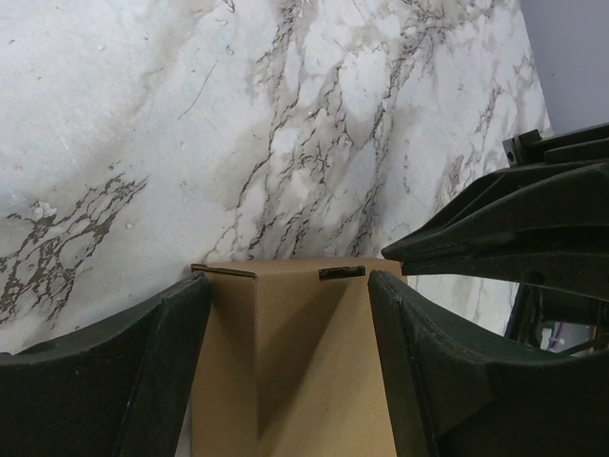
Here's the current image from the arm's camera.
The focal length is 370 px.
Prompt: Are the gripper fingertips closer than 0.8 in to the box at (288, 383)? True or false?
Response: False.

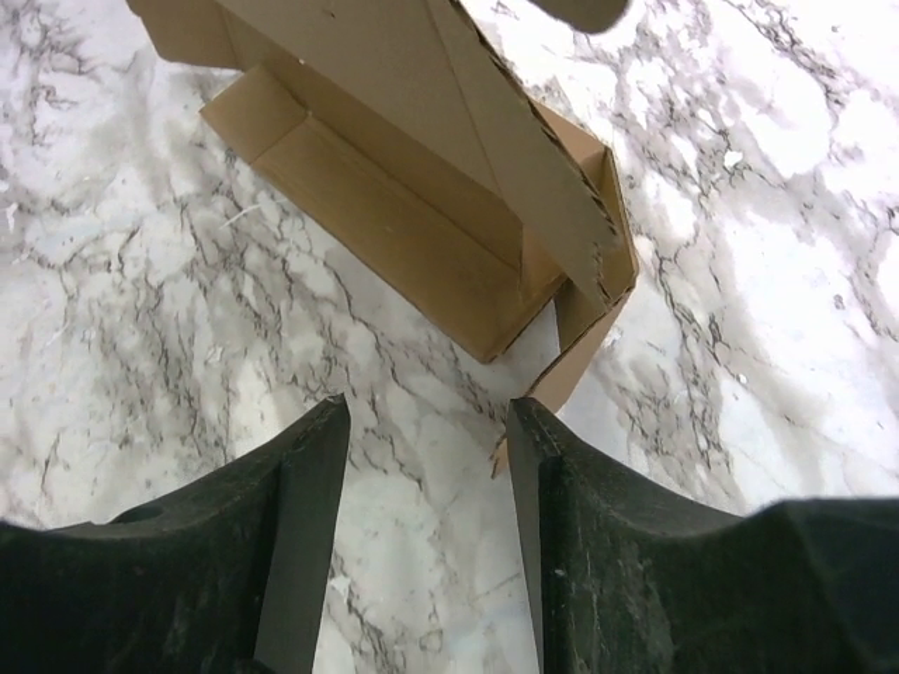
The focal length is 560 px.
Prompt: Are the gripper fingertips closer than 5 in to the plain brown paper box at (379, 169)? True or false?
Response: False.

